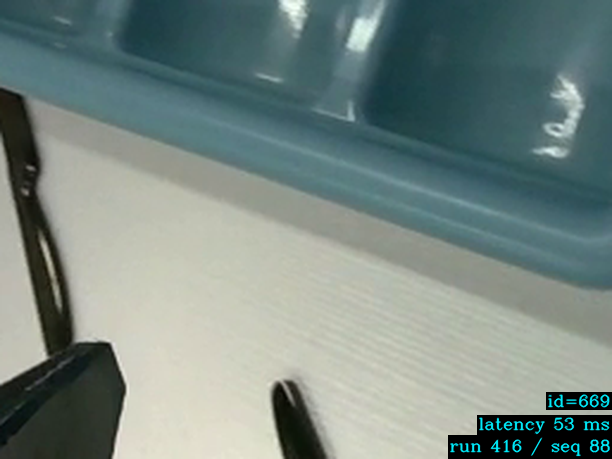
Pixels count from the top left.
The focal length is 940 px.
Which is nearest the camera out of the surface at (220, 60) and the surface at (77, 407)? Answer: the surface at (77, 407)
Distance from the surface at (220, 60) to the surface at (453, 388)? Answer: 0.167 m
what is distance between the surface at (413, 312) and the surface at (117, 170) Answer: 0.168 m
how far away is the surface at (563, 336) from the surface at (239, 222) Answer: 0.150 m
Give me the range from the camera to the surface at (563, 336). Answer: 0.331 m
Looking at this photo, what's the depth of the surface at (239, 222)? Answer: 0.410 m
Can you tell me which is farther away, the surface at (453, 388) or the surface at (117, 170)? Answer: the surface at (117, 170)
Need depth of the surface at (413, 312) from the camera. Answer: 0.362 m
